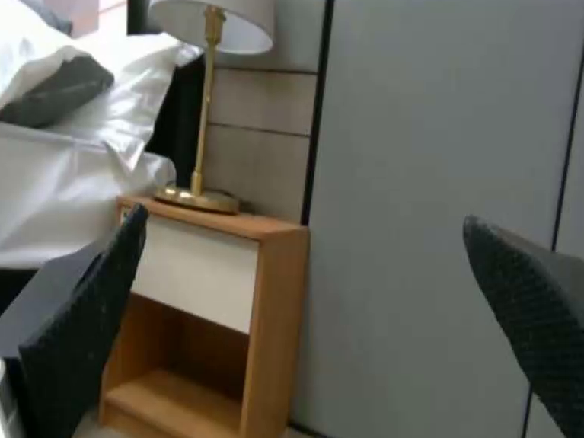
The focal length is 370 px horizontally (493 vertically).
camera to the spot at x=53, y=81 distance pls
76.9 centimeters
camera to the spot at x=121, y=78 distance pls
91.6 centimeters
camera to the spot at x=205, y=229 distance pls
72.3 centimeters
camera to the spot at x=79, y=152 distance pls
76.5 centimeters
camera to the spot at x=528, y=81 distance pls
76.9 centimeters
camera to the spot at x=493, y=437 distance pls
77.2 centimeters
